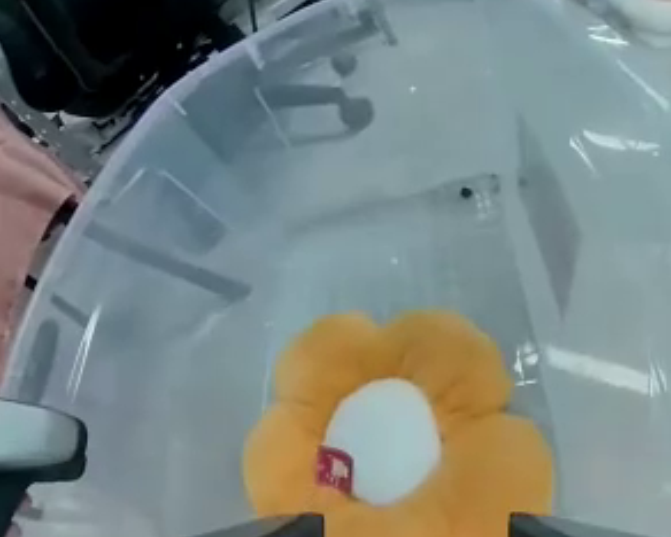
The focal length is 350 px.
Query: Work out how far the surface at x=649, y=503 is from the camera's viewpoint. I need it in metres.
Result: Around 0.177 metres.
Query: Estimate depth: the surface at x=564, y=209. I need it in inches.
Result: 6.9 inches, roughly.
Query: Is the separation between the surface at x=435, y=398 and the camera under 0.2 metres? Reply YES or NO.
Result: NO
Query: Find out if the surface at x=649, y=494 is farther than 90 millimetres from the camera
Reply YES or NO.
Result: YES
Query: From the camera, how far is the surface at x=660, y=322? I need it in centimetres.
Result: 26.0 centimetres.
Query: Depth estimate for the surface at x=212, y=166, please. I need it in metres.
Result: It's about 0.522 metres away.
